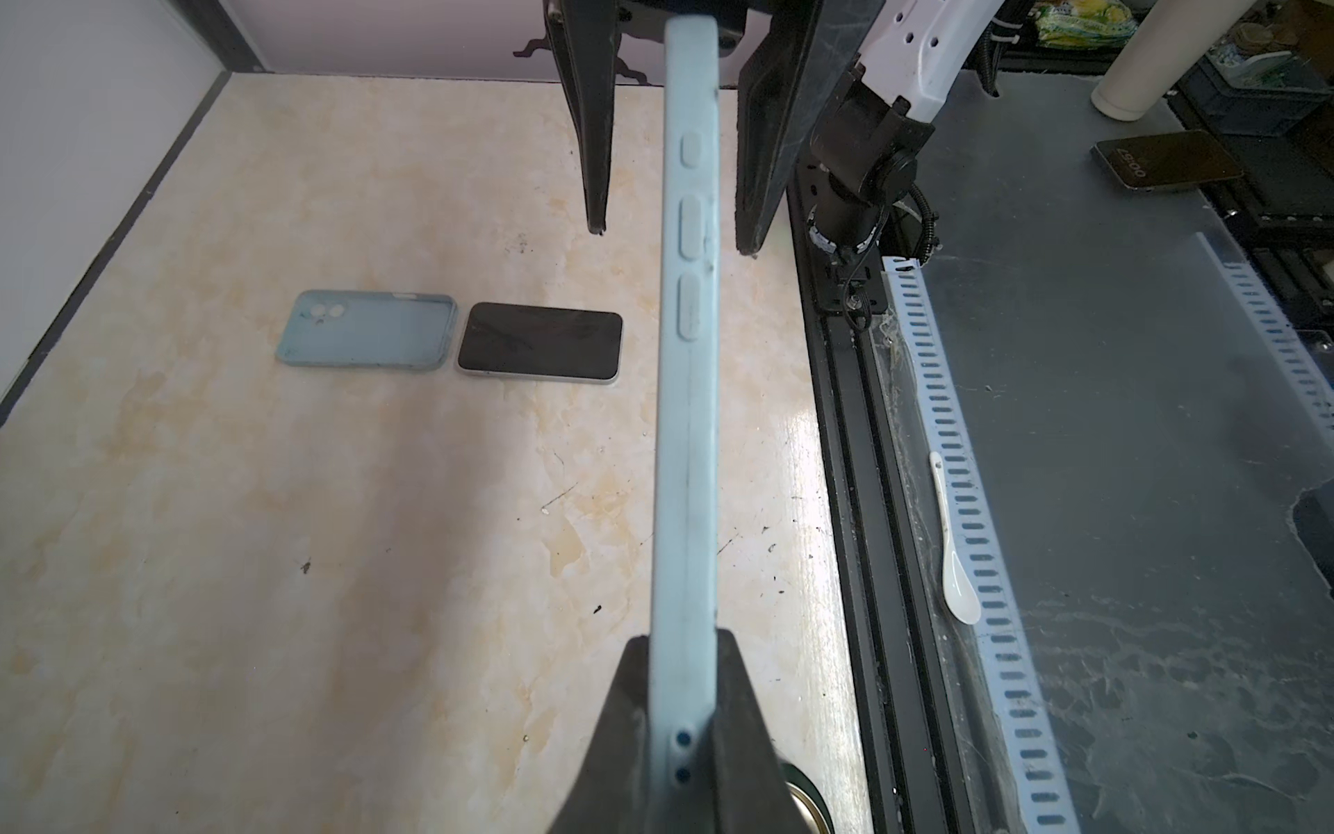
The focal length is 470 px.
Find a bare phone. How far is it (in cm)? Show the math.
Position in the image: (538, 349)
Endpoints: (463, 335), (620, 349)
Size in the image = √((620 - 463)² + (349 - 335)²) = 158 px
Real size ≈ 14.7 cm
Depth = focal length × real size / size in the image = 470 × 14.7 / 158 = 43.7 cm
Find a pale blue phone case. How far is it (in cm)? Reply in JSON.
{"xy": [688, 433], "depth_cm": 7.7}
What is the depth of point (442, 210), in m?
0.513
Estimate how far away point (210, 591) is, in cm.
34.6
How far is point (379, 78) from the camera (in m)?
0.606
